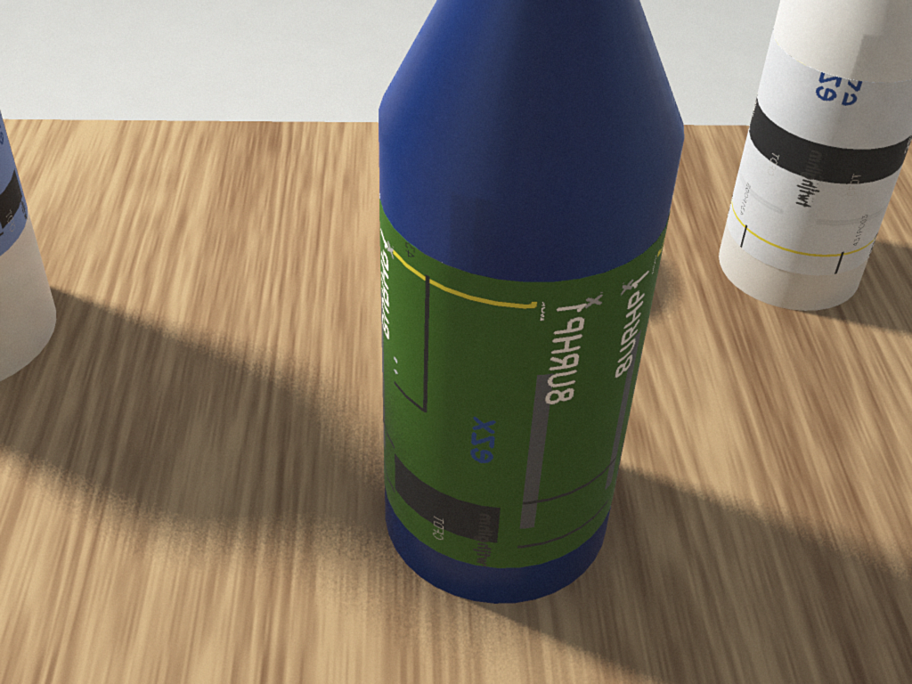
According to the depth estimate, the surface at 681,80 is 79.3 inches from the camera.
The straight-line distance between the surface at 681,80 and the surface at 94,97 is 41.0 inches.
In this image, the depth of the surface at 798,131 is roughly 12.8 inches.
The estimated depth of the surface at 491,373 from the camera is 8.8 inches.
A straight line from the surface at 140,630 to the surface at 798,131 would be 9.0 inches long.
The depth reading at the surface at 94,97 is 75.0 inches.
